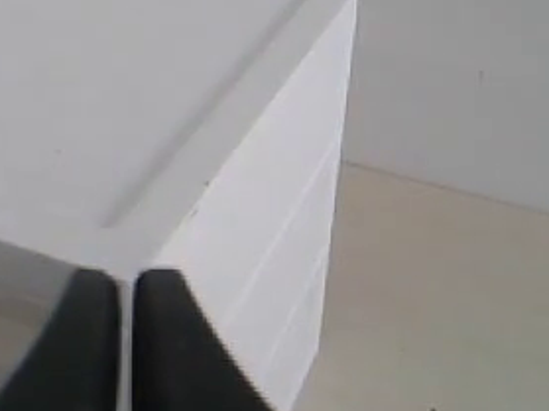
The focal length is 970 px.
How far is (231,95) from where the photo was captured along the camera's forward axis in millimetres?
396

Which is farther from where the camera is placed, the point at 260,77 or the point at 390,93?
the point at 390,93

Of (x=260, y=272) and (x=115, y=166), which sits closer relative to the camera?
(x=115, y=166)

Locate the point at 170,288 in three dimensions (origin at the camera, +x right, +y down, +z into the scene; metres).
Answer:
(-0.012, 0.009, 0.111)

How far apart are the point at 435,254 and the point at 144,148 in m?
0.405

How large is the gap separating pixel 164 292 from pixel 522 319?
0.596 meters

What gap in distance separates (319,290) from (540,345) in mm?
156

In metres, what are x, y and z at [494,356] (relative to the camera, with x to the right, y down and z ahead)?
(0.133, 0.091, 0.644)

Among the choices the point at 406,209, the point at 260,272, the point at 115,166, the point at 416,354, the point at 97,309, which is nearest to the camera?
the point at 97,309

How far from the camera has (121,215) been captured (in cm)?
32.6

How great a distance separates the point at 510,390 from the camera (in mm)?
623

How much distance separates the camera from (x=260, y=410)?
0.291 ft

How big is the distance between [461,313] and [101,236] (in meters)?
0.411

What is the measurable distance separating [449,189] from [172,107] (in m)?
0.443

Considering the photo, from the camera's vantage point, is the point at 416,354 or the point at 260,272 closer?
the point at 260,272

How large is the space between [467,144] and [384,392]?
0.236 metres

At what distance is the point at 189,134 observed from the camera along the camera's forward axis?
0.374 metres

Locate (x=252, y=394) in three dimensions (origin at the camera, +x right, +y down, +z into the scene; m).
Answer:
(-0.002, 0.017, 0.091)

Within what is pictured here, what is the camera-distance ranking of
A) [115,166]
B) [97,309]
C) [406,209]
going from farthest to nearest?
[406,209], [115,166], [97,309]

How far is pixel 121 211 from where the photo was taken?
328 mm

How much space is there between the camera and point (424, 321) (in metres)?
0.667

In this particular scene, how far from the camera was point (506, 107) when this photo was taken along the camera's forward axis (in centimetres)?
73.5

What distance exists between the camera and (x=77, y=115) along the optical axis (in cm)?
38.0
